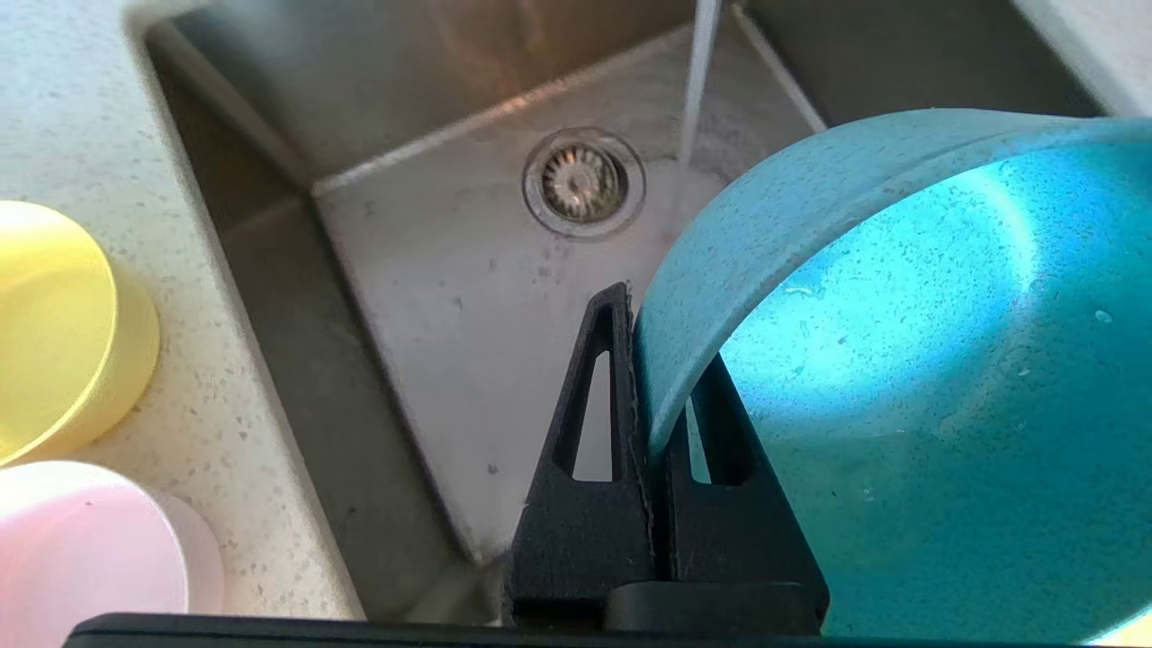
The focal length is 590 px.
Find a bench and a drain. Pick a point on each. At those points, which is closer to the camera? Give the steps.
Bench: at (226, 433), depth ≈ 28.3 cm
Drain: at (582, 182), depth ≈ 58.5 cm
Compare the depths: 28.3 < 58.5
Closer to the camera: bench
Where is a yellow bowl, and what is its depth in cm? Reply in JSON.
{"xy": [55, 325], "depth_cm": 28.9}
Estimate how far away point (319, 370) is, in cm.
37.0
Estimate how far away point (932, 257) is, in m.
0.14
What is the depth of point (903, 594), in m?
0.14
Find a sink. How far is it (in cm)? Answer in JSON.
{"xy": [469, 271], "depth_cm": 55.3}
